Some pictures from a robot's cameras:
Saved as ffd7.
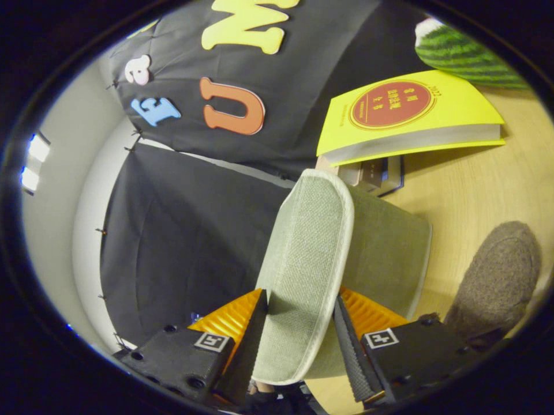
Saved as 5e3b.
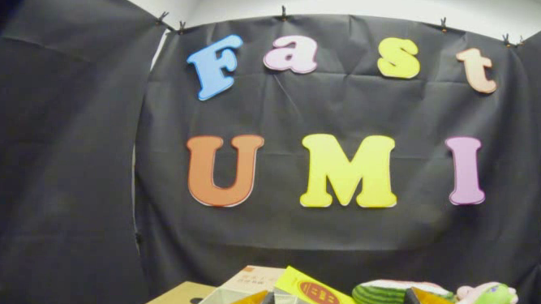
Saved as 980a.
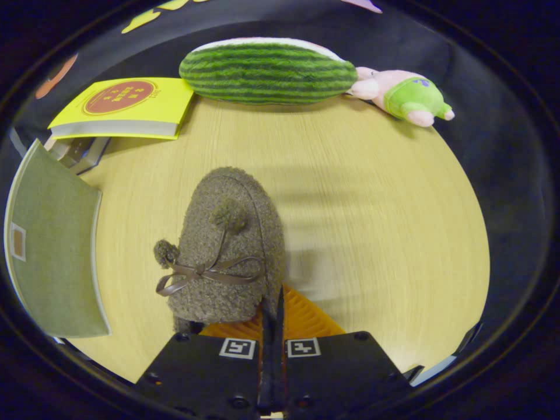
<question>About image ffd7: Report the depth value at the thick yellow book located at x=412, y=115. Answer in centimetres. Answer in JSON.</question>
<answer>{"value_cm": 15.2}</answer>
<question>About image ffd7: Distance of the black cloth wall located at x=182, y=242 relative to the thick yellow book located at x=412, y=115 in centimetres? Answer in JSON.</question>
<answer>{"value_cm": 113.2}</answer>
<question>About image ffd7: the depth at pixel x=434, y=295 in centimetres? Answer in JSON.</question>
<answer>{"value_cm": 13.1}</answer>
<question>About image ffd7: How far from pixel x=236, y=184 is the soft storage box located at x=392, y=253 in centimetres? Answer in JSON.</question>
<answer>{"value_cm": 98.7}</answer>
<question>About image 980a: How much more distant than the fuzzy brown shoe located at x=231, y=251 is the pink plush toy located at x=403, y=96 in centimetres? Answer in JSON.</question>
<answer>{"value_cm": 6.5}</answer>
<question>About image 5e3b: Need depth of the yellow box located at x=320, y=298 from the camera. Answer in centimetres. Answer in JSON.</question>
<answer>{"value_cm": 59.3}</answer>
